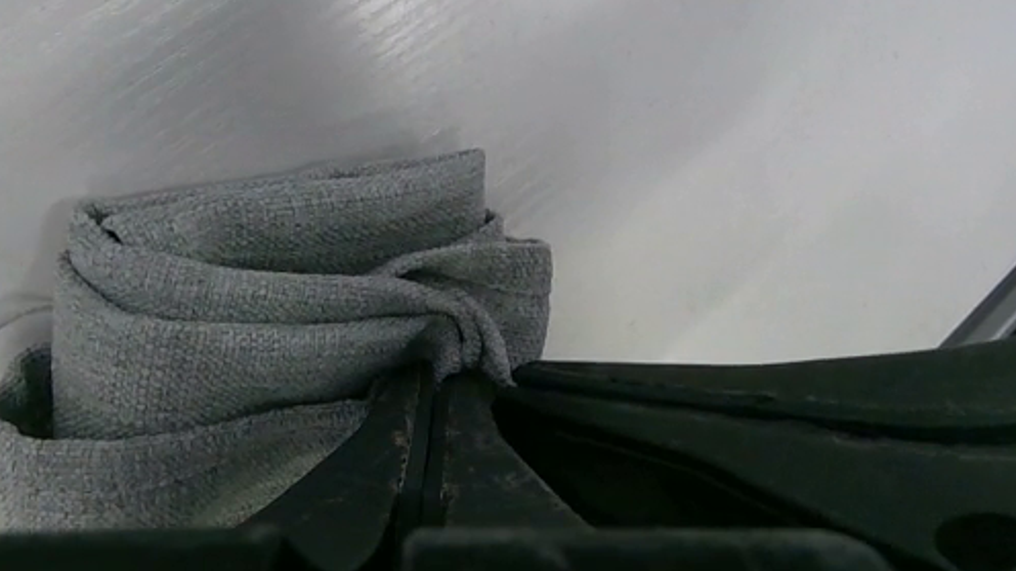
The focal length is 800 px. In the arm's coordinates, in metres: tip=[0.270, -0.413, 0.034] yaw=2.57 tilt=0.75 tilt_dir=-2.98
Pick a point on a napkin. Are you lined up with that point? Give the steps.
Napkin: pixel (261, 324)
Going straight down, the gripper lands at: (384, 339)
Gap right in the image ≈ -0.031 m
Gap up in the image ≈ 0.019 m
Image right, in the arm's axes = (cos(yaw), sin(yaw)) = (cos(2.57), sin(2.57)) = (-0.841, 0.541)
Image up, in the arm's axes = (-sin(yaw), cos(yaw)) = (-0.541, -0.841)
Move = gap right * image right + gap up * image up = -0.031 * (-0.841, 0.541) + 0.019 * (-0.541, -0.841) = (0.016, -0.033) m
Target = tip + move = (0.270, -0.413) + (0.016, -0.033) = (0.286, -0.446) m
Distance to move = sqrt(0.016^2 + (-0.033)^2) = 0.037 m
Lined up (within 0.02 m)? 0.037 >= 0.02, so no
